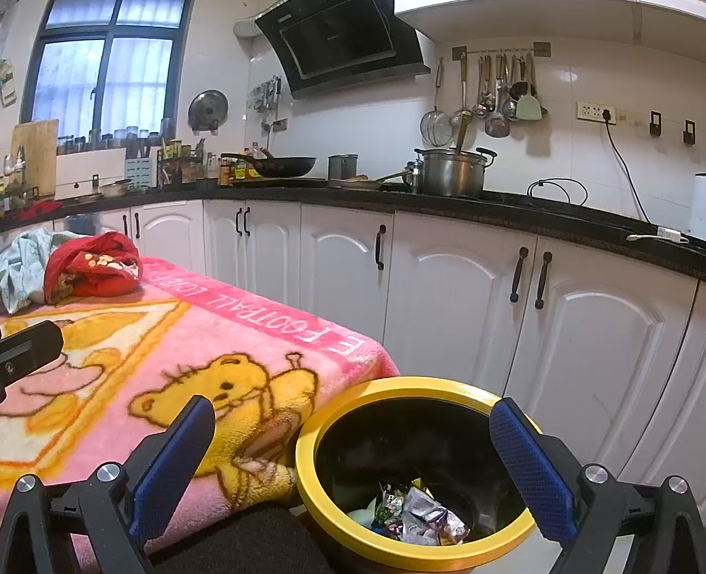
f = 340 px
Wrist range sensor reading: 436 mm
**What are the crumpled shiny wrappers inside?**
The trash bin

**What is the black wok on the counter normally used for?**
It is used for frying or stir-frying food.

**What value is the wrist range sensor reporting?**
The wrist range sensor is reporting 436 mm.

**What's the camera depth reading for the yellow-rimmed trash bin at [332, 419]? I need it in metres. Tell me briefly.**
Its depth is about 0.370 m.

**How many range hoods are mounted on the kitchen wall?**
There is one range hood.

